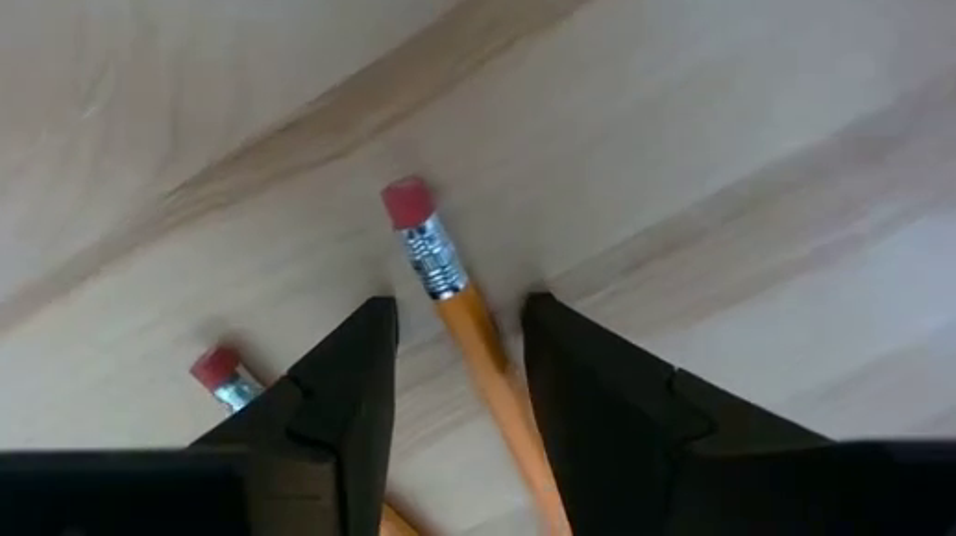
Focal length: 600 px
To line the gripper up with the orange pencil seen at (409, 204), it should move 1cm to the left and 2cm up.
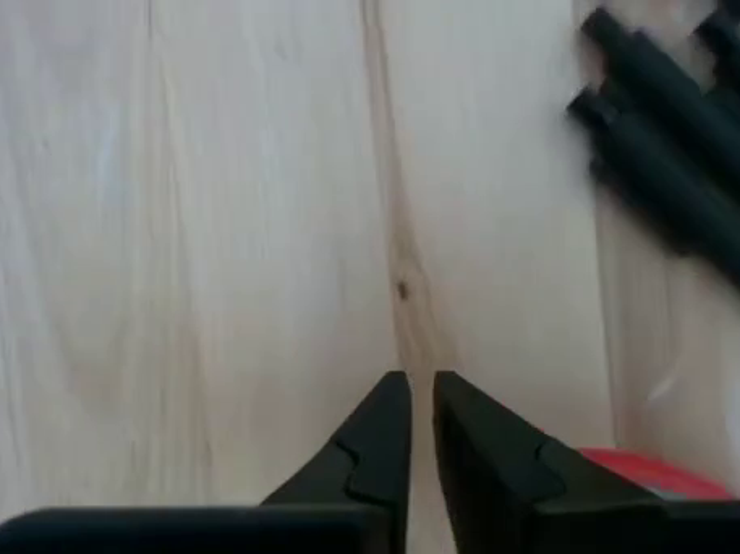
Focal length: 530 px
To line the gripper up with the black pen seen at (651, 175), it should move 5cm to the right and 4cm up.
